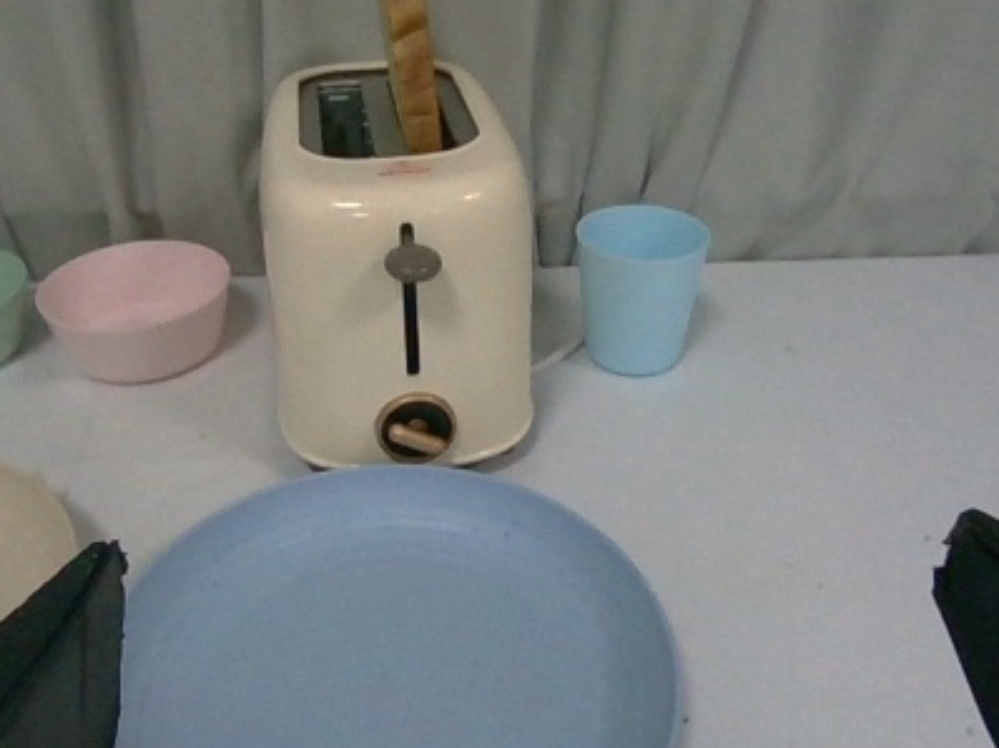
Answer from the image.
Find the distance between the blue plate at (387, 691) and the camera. About 0.401 meters.
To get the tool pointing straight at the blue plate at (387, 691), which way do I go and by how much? 0.018 meters left, 0.259 meters down.
